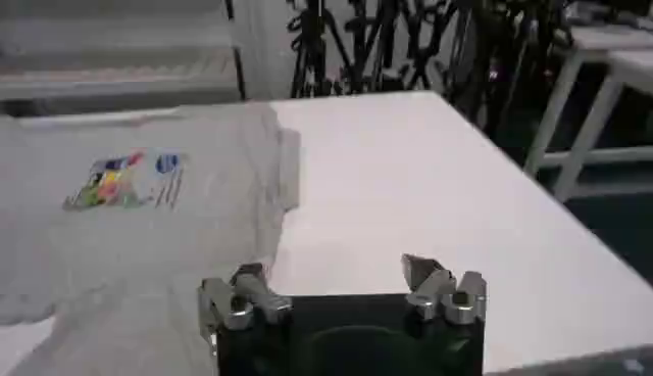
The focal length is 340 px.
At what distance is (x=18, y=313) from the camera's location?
30.5 cm

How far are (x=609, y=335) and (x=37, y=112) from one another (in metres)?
1.87

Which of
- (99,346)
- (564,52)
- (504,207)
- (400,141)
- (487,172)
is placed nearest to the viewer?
(99,346)

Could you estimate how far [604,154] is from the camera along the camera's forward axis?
156.3 cm

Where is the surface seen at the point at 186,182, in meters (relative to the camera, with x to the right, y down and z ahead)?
(-0.190, -0.016, 0.443)

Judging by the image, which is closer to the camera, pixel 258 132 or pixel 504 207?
pixel 504 207

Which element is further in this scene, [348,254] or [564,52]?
[564,52]

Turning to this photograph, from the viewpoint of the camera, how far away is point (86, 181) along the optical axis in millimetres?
454

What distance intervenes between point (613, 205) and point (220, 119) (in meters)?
1.55

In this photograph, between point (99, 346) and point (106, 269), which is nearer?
point (99, 346)

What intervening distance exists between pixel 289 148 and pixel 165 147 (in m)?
0.19

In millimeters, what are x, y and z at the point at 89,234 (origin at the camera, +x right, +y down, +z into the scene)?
(-271, 45, 376)

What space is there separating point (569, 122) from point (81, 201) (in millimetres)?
1951

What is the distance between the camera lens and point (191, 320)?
0.970 feet

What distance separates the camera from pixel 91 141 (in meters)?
0.53

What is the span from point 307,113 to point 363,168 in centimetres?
17.7

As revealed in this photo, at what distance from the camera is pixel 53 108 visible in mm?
1398

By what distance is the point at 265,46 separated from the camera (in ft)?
4.65

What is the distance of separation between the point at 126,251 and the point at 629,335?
0.47 meters

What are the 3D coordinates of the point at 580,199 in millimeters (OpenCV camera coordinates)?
(1030, 22, 1380)

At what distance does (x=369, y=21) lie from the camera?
1138 mm

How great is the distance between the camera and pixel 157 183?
0.44 m

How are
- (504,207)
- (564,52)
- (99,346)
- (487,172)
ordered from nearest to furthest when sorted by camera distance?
(99,346), (504,207), (487,172), (564,52)
